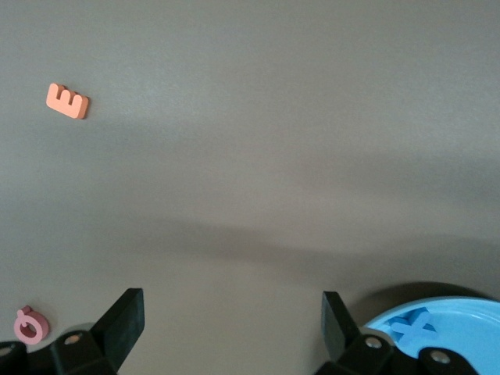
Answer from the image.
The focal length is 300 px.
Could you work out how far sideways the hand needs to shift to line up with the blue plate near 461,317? 175mm right, approximately.
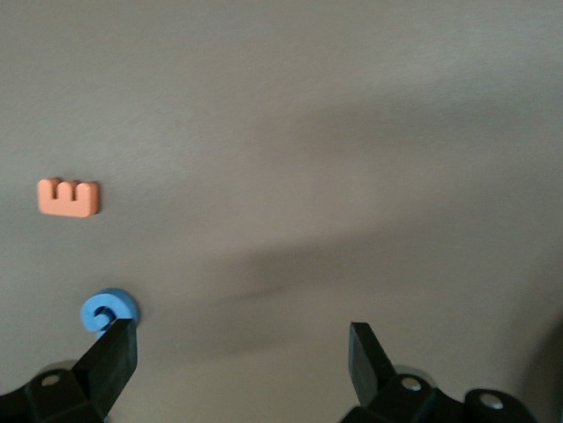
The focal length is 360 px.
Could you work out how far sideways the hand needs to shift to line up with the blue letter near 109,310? 87mm left, approximately.
